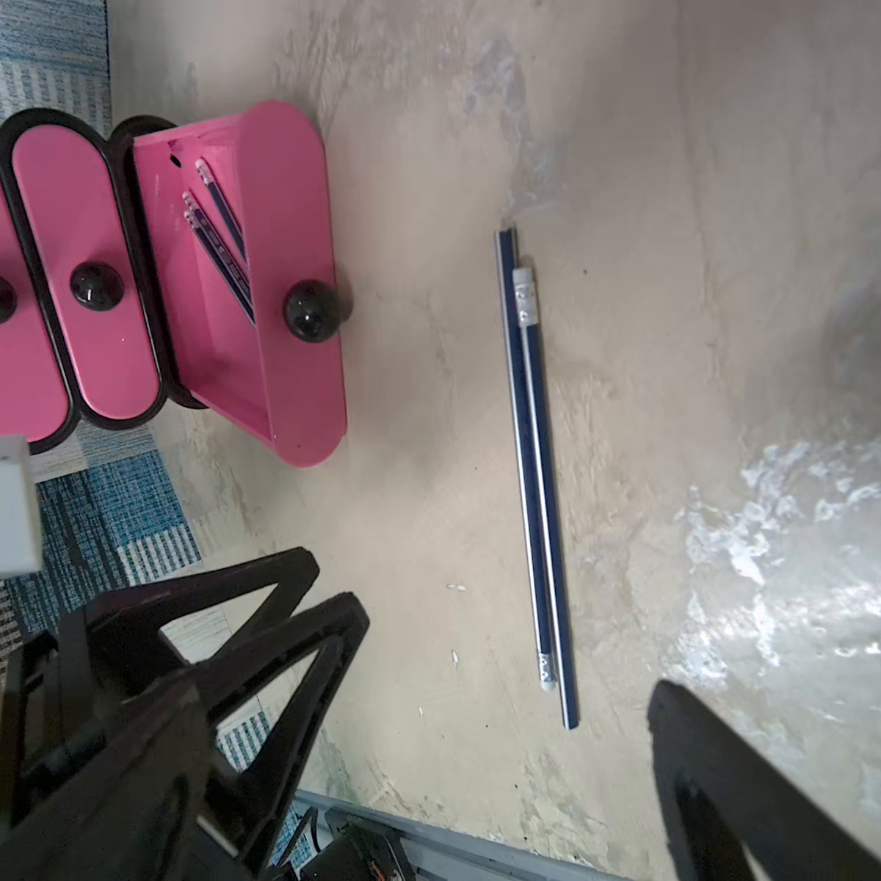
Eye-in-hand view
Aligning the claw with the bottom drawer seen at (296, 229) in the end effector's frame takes 7.0 centimeters to the left and 6.3 centimeters up.
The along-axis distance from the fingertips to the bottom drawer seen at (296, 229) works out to 21.2 centimeters.
